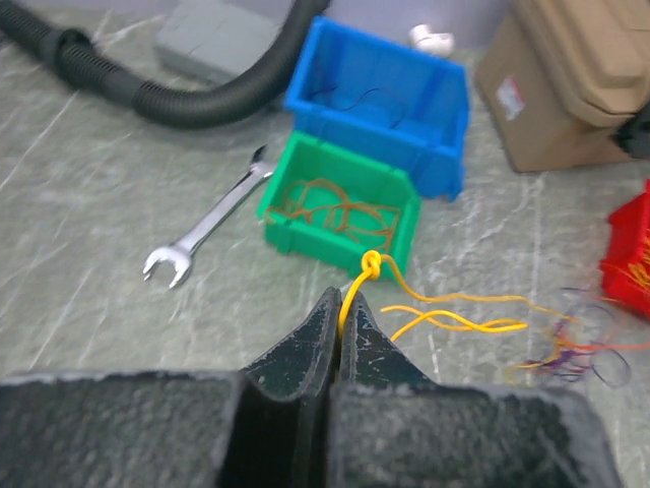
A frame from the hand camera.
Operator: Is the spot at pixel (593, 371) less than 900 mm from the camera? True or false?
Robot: true
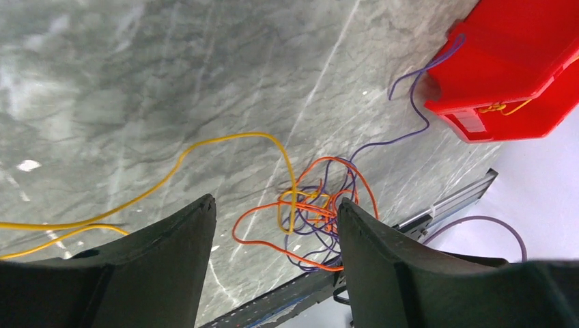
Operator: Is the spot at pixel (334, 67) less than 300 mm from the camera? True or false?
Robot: true
